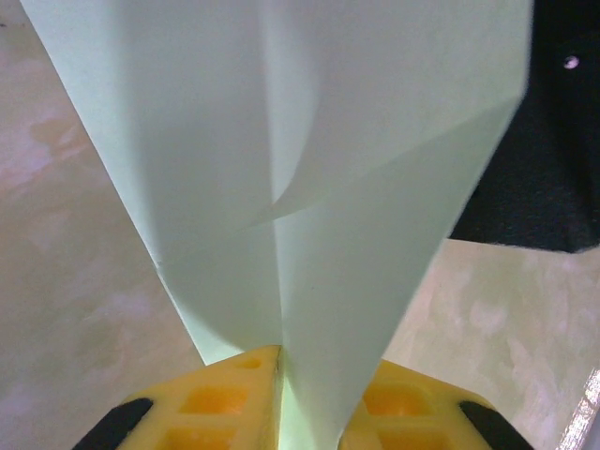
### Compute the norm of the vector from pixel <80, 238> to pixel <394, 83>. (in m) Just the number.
0.075

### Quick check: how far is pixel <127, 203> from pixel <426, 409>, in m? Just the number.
0.078

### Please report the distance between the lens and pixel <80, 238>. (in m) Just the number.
0.084

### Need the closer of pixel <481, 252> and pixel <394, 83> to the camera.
pixel <394, 83>

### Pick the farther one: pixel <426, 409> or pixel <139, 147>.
pixel <139, 147>

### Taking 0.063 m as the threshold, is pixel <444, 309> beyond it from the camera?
yes

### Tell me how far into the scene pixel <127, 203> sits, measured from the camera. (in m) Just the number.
0.089

